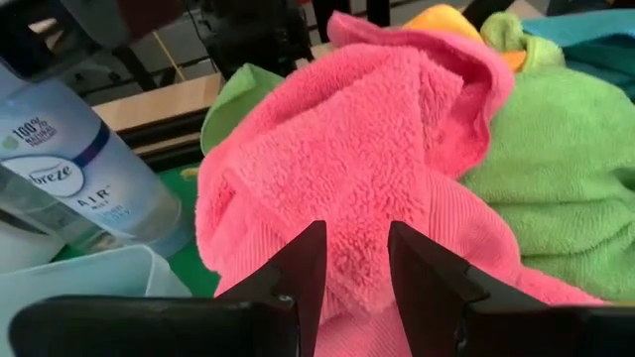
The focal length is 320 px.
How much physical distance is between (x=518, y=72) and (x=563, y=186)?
85 mm

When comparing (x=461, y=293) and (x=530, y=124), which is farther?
(x=530, y=124)

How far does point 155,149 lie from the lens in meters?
0.374

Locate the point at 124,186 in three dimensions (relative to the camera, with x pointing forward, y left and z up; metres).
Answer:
(0.235, 0.144, -0.004)

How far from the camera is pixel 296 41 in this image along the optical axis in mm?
268

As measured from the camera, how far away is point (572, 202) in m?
0.175

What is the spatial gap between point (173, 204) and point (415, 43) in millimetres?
231

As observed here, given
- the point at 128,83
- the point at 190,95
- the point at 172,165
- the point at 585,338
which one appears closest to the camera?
the point at 585,338

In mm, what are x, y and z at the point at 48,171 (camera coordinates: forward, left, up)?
(199, 170, 7)

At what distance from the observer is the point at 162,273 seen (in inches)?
8.99

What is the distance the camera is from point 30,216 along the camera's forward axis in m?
0.268

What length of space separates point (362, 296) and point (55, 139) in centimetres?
20.1

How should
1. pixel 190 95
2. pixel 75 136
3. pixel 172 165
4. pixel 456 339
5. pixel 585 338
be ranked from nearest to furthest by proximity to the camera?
1. pixel 585 338
2. pixel 456 339
3. pixel 75 136
4. pixel 172 165
5. pixel 190 95

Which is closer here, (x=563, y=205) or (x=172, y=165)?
(x=563, y=205)

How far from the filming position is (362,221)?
122 millimetres

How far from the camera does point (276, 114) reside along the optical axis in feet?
0.537

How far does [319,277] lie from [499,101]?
14.3 centimetres

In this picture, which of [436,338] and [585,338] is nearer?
[585,338]

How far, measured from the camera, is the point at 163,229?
271 millimetres

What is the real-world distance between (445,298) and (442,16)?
0.270m

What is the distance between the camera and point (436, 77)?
146 mm

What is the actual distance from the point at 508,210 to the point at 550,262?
0.034 metres

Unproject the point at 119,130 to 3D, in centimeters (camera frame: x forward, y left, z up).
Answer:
(41.4, 26.1, 6.7)
